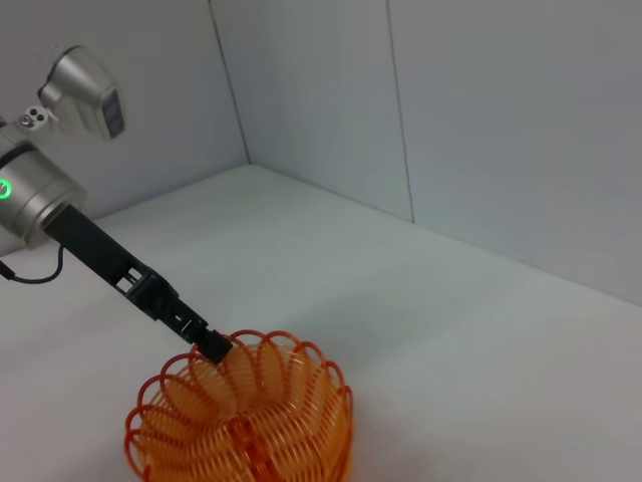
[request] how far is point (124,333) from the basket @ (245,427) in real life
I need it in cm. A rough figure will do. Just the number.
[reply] 22
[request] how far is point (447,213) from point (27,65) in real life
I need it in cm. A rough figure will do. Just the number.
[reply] 56
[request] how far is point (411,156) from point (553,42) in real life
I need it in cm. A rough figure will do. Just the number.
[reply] 20
